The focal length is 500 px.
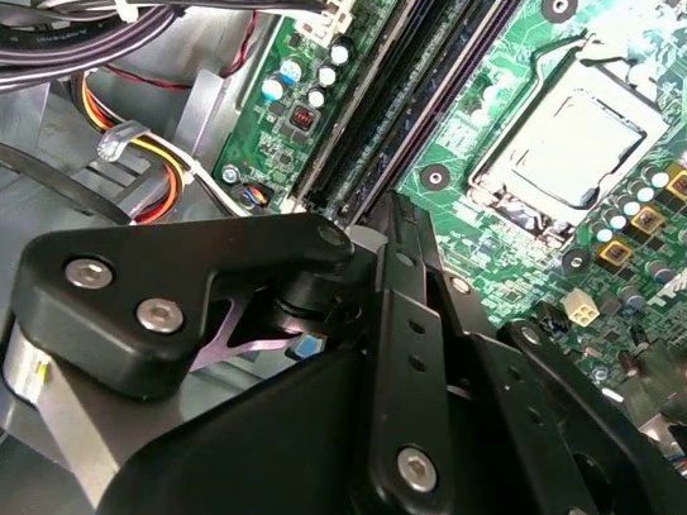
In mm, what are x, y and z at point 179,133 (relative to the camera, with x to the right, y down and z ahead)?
(-69, -52, 213)

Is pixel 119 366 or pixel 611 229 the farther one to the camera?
pixel 611 229

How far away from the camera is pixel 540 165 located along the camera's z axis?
0.631 feet

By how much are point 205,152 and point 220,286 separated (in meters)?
0.14

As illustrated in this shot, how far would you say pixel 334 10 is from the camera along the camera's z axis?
0.16 m

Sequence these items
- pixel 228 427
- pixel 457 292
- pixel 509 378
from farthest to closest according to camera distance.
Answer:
pixel 457 292 → pixel 509 378 → pixel 228 427

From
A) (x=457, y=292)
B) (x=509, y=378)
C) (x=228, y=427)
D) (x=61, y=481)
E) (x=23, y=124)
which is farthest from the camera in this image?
(x=61, y=481)

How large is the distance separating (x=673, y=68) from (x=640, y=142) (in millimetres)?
27

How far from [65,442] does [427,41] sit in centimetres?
16.1

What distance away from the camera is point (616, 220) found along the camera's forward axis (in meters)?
0.20

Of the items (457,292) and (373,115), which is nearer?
(457,292)

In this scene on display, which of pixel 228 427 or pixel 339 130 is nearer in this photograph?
pixel 228 427

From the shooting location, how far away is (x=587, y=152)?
0.19 m

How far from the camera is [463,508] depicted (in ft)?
0.23

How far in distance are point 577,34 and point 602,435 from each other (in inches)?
5.53

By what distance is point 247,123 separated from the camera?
0.20 meters

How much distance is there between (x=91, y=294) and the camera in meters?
0.07

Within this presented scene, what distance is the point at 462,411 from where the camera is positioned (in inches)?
3.48

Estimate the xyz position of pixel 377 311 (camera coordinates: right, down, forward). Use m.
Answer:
(0.007, 0.010, 0.095)

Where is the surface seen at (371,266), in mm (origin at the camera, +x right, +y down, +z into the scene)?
(7, 2, 120)

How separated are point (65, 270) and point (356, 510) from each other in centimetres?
5.2

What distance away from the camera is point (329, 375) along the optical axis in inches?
3.21

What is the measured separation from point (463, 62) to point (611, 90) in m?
0.06
